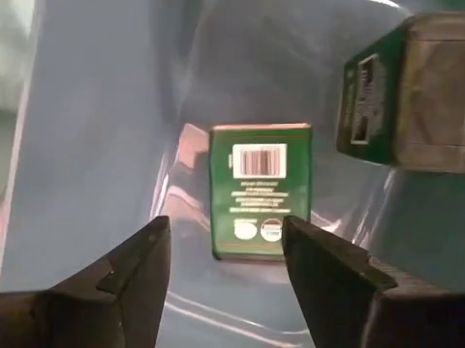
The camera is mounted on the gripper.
Edge to edge, how wide is the green label seen at column 260, row 159? No need to be exact. For the green label seen at column 260, row 159, the width is 0.06 m.
What distance separates the green label seen at column 260, row 159 from the camera? No need to be exact. Measured from the camera, the green label seen at column 260, row 159 is 0.18 m away.
